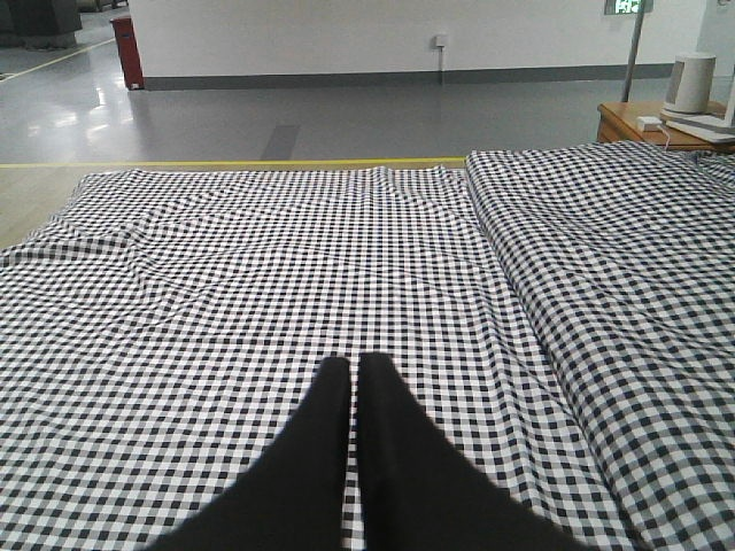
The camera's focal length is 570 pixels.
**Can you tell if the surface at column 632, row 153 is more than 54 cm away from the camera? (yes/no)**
yes

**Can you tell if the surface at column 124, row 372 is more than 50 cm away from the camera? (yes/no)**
yes

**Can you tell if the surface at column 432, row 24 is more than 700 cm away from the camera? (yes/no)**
no

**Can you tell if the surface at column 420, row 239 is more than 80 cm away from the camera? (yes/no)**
yes

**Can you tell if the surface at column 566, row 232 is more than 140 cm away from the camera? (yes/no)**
no

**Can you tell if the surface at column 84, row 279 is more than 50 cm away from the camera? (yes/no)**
yes

